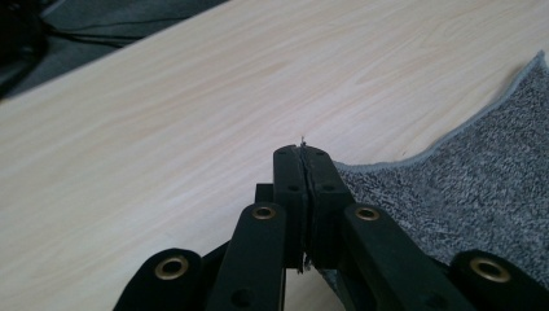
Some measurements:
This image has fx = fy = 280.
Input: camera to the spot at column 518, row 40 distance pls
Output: approx. 24.7 cm
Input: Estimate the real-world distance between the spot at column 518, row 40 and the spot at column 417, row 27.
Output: approx. 8.4 cm
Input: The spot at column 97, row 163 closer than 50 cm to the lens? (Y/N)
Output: Y
